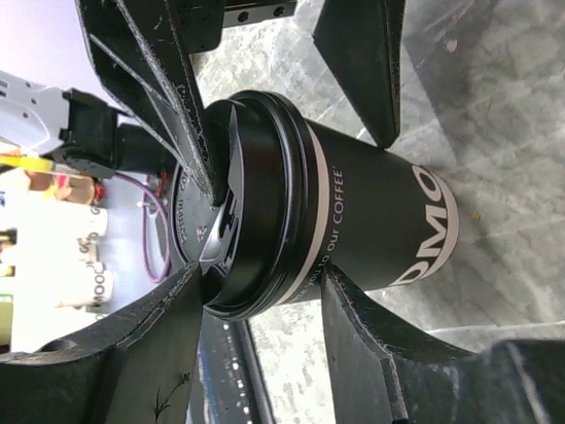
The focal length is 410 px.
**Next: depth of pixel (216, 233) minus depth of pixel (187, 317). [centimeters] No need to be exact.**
About 3 cm.

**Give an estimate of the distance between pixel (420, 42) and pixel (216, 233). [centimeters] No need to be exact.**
About 16 cm.

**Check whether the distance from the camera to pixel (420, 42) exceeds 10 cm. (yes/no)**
Yes.

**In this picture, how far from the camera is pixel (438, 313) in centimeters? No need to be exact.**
About 20 cm.

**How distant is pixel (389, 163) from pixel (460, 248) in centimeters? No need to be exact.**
About 6 cm.

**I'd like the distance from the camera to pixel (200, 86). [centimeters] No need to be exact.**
About 49 cm.

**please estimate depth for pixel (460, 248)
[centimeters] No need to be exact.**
About 19 cm.

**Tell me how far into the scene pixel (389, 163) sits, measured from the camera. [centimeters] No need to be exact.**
About 17 cm.

